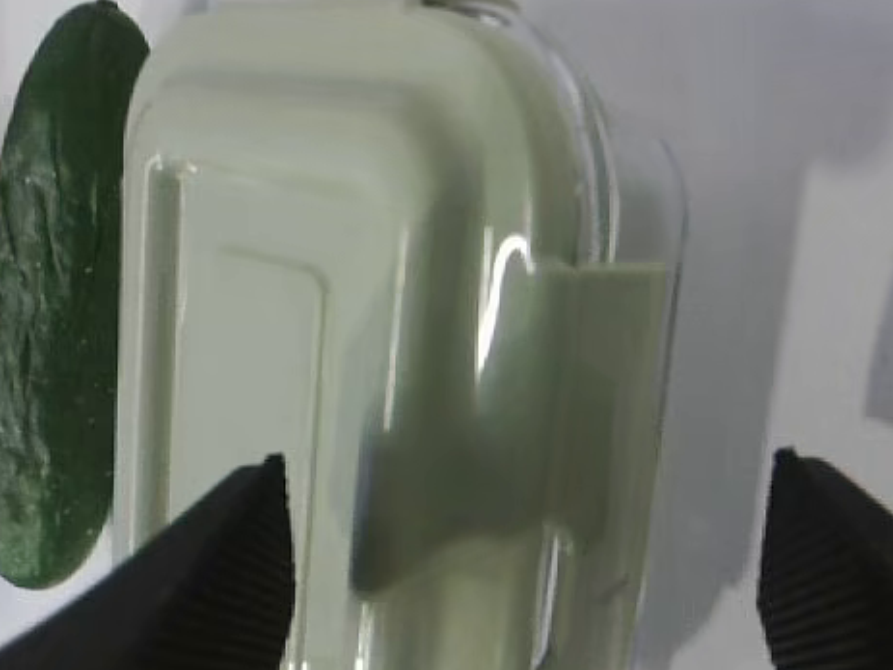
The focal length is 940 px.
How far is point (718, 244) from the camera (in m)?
0.16
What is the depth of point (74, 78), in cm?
23.7
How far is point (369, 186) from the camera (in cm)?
11.8
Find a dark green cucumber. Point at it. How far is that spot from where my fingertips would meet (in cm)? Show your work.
Where the fingertips would meet: at (521, 518), depth ≈ 12.1 cm
Dark green cucumber: at (39, 394), depth ≈ 26.3 cm
Forward = object depth − fingertip depth = 26.3 − 12.1 = 14.2 cm
Right of the fingertips ≈ -13.4 cm
Down from the fingertips ≈ -0.5 cm
Distance = √(forward² + right² + down²) = √(14.2² + (-13.4)² + (-0.5)²) = 19.5 cm
